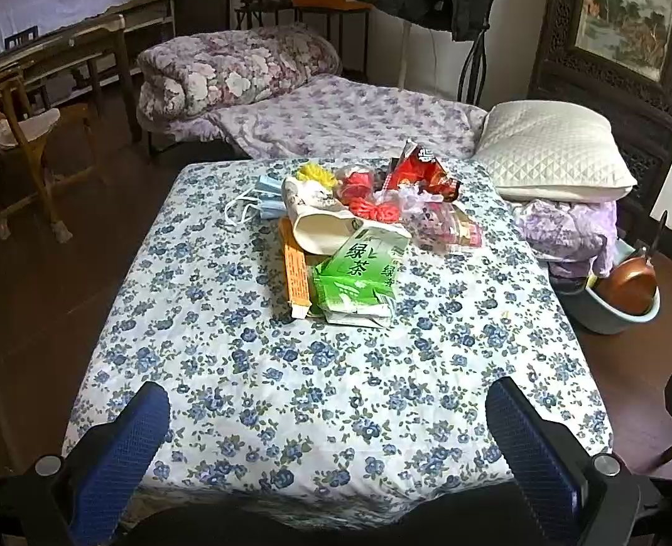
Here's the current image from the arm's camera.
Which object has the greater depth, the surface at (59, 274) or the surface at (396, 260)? the surface at (59, 274)
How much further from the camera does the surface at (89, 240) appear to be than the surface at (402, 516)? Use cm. 96.9 cm
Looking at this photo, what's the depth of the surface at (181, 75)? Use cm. 115.8 cm
